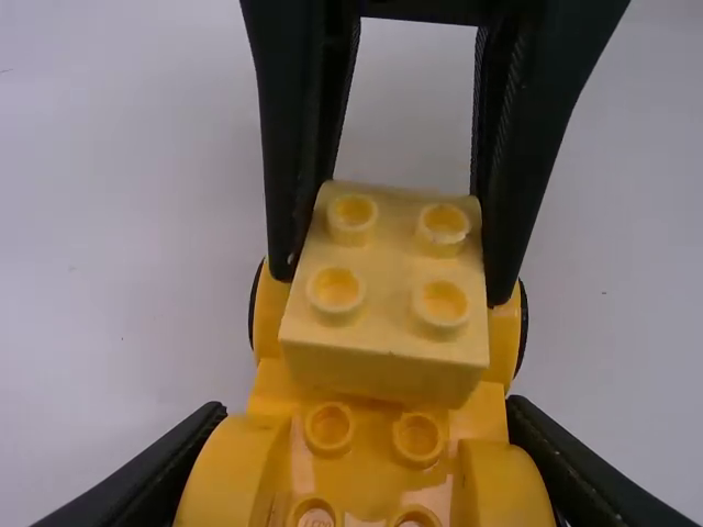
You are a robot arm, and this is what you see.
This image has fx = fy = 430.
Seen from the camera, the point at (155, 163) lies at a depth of 17 centimeters.
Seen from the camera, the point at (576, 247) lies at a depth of 14 centimeters.
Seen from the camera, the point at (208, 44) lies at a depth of 23 centimeters.
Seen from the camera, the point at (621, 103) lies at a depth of 19 centimeters.
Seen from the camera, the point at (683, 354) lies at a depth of 11 centimeters.
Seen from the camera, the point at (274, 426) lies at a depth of 7 centimeters.
